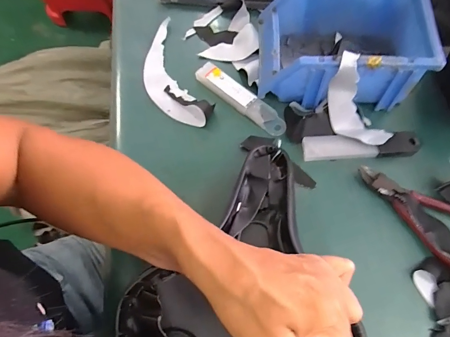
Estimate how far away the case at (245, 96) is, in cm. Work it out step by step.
Endpoints: (200, 67), (284, 132)
Actual span ≈ 12.4 cm
Apparent span = √((284 - 200)² + (132 - 67)²) = 106 px
Focal length ≈ 320 px
Depth = focal length · actual span / apparent span = 320 · 12.4 / 106 = 37.4 cm
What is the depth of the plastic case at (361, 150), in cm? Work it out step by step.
Endpoints: (302, 149), (420, 142)
Actual span ≈ 13.0 cm
Apparent span = √((420 - 302)² + (149 - 142)²) = 118 px
Depth = focal length · actual span / apparent span = 320 · 13.0 / 118 = 35.3 cm
